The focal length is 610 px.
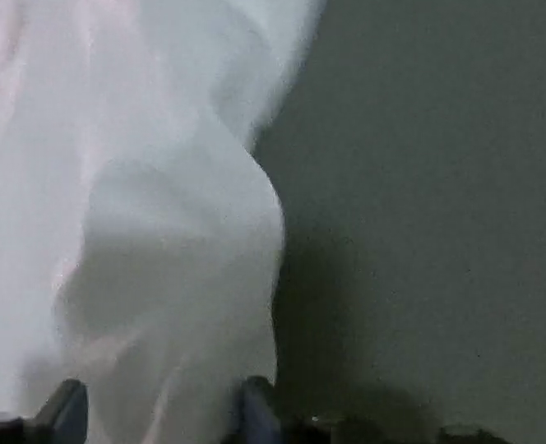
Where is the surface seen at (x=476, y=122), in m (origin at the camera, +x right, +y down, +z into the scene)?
(0.056, -0.027, 0.160)

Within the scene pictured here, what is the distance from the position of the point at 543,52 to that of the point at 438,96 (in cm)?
3.4

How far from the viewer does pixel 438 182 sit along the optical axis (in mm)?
164

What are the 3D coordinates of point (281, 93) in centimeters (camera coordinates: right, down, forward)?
(0.4, -4.4, 21.0)

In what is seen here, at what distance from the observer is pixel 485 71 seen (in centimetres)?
16.2

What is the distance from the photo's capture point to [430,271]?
0.158m

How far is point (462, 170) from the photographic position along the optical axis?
0.523ft

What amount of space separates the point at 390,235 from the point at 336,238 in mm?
19

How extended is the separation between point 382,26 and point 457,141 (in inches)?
2.10

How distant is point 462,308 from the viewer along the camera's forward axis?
0.148m

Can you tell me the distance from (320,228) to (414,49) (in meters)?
0.063

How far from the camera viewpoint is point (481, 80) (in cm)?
16.2

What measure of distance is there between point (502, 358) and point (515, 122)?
0.197 feet

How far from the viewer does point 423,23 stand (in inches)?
7.15

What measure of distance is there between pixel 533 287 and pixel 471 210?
27 mm

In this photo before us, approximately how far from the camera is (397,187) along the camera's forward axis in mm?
173

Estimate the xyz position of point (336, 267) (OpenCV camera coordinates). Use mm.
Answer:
(19, 13, 182)

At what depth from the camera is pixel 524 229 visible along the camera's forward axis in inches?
5.61
